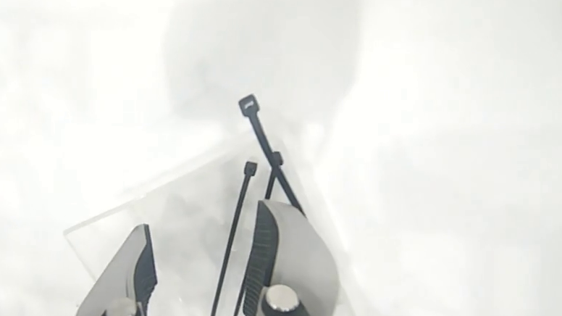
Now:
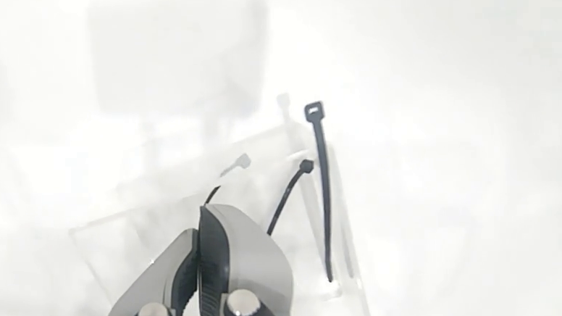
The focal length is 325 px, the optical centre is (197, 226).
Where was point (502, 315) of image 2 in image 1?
[547, 315]
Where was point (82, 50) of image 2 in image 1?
[63, 52]
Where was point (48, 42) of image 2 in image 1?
[37, 49]
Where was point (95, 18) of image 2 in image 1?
[70, 21]
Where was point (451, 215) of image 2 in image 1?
[457, 190]
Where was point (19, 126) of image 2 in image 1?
[25, 127]
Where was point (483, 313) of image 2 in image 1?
[519, 311]
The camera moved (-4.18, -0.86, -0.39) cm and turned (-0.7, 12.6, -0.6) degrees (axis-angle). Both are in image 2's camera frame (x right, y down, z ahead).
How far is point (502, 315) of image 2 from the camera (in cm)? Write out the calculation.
In image 1: (547, 315)
Lens distortion: small
Corrected for the turn = (547, 315) rotated by (0.7, -12.6, 0.6) degrees = (419, 298)
Shift in x = 419 - 502 = -83 px
Pixels from centre = 419 - 197 = 222 px
Depth = (focal length · move right - pixels from centre · move ahead) / shift = (325 · (-4.18) - 222 · (-0.39)) / (-83) = (-1358.5 - (-86.58)) / (-83) = -1271.92 / (-83) = 15.3 cm
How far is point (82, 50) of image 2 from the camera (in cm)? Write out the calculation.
In image 1: (63, 52)
Lens distortion: small
Corrected for the turn = (63, 52) rotated by (0.7, -12.6, 0.6) degrees = (-30, 22)
Shift in x = -30 - 82 = -112 px
Pixels from centre = -30 - 197 = -227 px
Depth = (focal length · move right - pixels from centre · move ahead) / shift = (325 · (-4.18) - (-227) · (-0.39)) / (-112) = (-1358.5 - 88.53) / (-112) = -1447.03 / (-112) = 12.9 cm
